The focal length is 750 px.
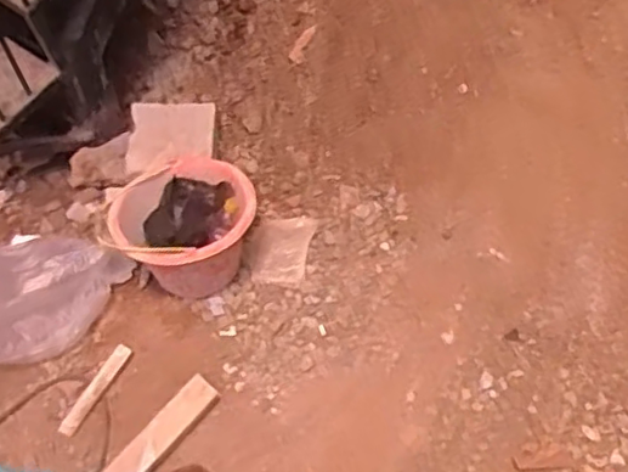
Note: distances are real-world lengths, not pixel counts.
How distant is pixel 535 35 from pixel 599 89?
0.755ft

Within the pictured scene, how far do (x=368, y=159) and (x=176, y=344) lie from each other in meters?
0.667

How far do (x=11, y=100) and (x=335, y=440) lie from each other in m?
1.009

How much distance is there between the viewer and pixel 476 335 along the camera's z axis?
5.330 ft

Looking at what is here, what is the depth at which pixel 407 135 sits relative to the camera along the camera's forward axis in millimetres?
1890

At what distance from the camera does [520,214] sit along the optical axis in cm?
177.9

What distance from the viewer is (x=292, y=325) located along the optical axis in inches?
64.79

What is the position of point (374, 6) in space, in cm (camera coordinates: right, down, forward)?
(16.4, -61.9, 203.4)

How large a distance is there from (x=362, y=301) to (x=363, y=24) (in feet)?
2.578

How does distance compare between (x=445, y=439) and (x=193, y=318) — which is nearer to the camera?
(x=445, y=439)

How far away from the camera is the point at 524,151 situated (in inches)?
73.19

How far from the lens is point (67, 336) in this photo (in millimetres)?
1571

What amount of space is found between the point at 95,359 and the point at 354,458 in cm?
56.7

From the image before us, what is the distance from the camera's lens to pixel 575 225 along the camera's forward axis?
175.8cm

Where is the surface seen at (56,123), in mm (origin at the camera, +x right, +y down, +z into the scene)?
(-619, -270, 1803)

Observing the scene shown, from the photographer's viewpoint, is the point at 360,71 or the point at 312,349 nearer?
the point at 312,349

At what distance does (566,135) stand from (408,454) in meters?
0.916

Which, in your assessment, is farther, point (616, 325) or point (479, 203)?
point (479, 203)

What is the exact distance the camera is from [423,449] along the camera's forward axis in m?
1.480

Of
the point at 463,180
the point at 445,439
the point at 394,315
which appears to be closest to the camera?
the point at 445,439

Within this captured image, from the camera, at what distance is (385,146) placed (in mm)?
1888

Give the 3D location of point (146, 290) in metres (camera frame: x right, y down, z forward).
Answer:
(-0.377, 0.122, 1.687)

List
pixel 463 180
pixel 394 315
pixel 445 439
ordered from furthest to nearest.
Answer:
pixel 463 180
pixel 394 315
pixel 445 439
